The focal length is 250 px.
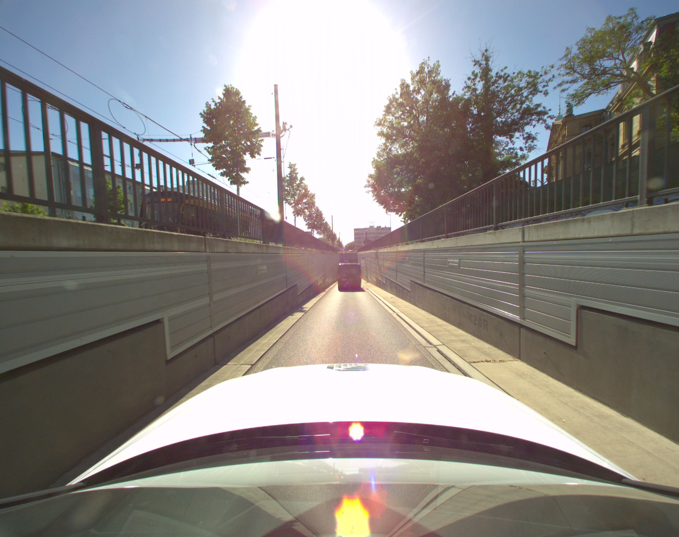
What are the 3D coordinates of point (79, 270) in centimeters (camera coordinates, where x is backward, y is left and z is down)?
(-209, 217, 3)

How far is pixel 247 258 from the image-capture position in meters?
5.60

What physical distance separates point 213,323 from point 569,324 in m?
4.94

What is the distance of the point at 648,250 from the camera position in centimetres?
227

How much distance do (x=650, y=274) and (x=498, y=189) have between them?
3.01m

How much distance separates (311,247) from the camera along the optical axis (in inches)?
670

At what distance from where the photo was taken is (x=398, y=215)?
46.3 metres

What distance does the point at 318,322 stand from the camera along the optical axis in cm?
753

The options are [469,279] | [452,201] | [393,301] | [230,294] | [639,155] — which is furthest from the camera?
[393,301]

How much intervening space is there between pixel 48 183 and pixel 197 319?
7.00 feet

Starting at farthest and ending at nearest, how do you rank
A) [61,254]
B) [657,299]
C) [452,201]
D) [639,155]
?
[452,201] > [639,155] > [657,299] > [61,254]

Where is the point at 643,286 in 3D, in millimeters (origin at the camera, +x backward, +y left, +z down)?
(-2309, -2721, 178)

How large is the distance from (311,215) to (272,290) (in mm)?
21622

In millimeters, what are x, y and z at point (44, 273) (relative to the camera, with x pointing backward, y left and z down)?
(-1827, 2158, 47)

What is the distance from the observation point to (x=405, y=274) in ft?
38.9

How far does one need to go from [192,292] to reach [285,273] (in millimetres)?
5432

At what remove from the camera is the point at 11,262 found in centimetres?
166

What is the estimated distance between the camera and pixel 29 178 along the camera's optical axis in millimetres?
1908

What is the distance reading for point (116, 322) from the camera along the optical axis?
2.38 m

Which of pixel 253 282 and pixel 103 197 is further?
pixel 253 282

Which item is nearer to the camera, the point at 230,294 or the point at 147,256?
the point at 147,256

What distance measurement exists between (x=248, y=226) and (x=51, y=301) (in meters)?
4.63
